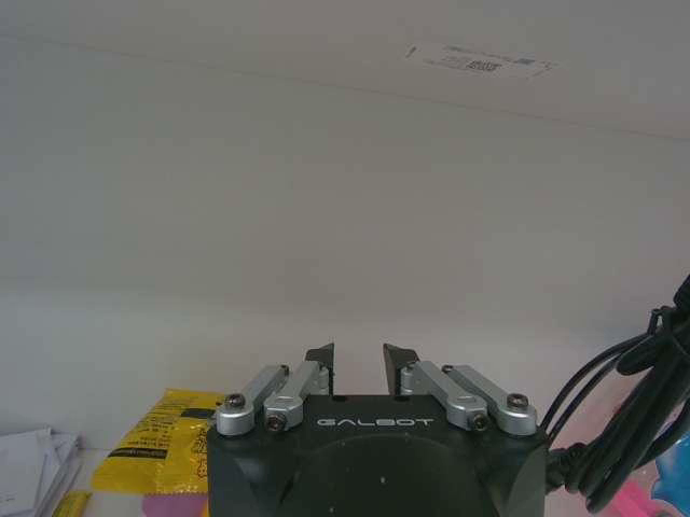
farther of point (96, 91) and point (538, 173)	point (538, 173)
farther of point (559, 381) and point (352, 112)	point (559, 381)
point (415, 232) z-depth	40 cm
3D dist point (32, 400) to point (559, 381)	51 cm
point (520, 201) depth from viewpoint	40 cm
camera range to point (32, 400)	39 cm
true distance point (520, 201) to point (352, 112)	18 cm
